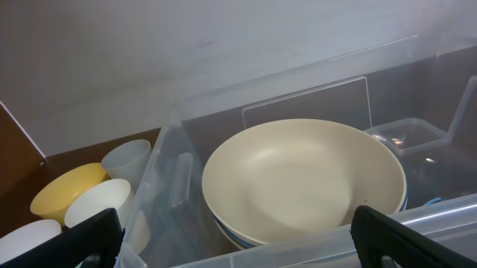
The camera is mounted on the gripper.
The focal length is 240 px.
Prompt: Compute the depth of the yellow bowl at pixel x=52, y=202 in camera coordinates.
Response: 402mm

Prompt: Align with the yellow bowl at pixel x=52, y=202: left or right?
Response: left

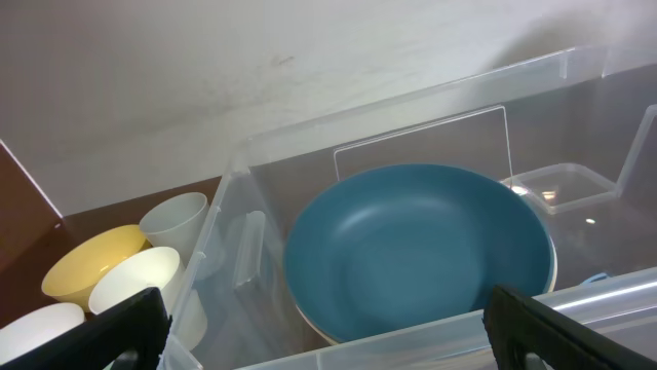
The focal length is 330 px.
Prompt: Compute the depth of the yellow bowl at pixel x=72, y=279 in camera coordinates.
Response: 402mm

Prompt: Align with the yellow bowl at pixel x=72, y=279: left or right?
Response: left

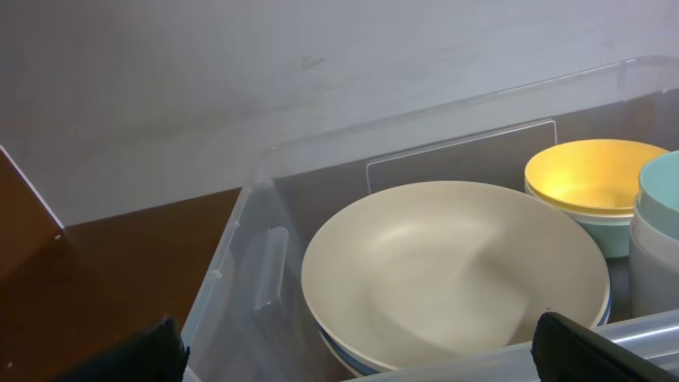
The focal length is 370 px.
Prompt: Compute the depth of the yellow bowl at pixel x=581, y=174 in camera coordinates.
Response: 366mm

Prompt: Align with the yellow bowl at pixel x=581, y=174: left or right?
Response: right

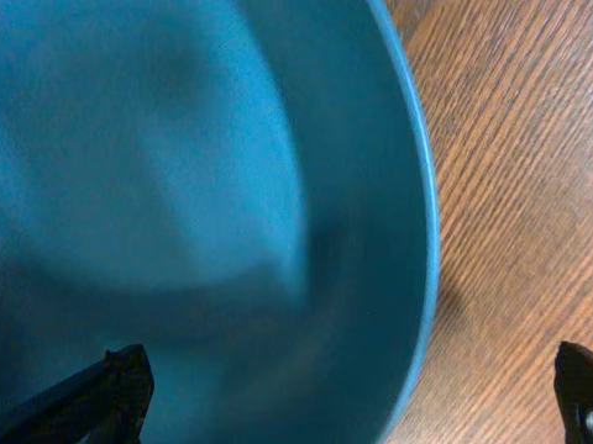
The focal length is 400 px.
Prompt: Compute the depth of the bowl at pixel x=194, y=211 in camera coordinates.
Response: 137mm

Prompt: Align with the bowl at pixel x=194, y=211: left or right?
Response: left

